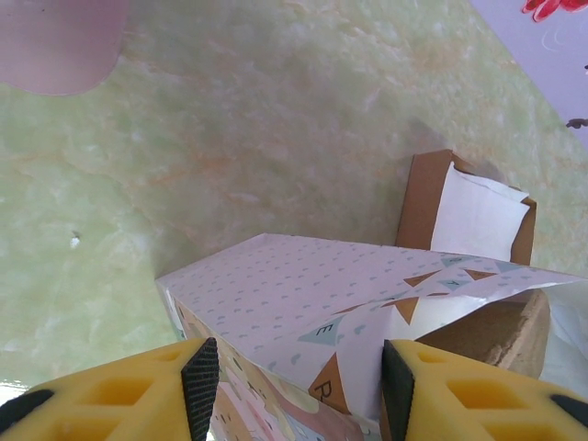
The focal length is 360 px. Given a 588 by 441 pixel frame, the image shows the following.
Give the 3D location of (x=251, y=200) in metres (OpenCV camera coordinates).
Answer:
(-0.042, -0.019, 0.353)

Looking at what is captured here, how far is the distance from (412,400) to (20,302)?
29.2 centimetres

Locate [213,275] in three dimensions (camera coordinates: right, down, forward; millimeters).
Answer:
(-61, 42, 275)

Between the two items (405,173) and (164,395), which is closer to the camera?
(164,395)

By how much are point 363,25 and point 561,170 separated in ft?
1.70

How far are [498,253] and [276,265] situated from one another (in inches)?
16.11

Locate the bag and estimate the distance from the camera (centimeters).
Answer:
(303, 294), 18.6 centimeters

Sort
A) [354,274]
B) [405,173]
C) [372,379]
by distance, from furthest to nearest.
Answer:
[405,173]
[354,274]
[372,379]

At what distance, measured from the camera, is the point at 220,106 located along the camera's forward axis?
338mm

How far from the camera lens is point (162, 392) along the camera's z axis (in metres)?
0.06

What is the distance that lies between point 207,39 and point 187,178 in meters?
0.13

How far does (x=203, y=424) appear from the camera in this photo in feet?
0.27

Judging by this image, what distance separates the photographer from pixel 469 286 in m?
0.13

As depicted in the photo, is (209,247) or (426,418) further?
(209,247)

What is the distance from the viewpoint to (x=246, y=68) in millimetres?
352

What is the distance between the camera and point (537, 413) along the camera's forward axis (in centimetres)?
5.7

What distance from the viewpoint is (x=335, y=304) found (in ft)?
0.53

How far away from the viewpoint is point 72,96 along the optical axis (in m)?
0.28
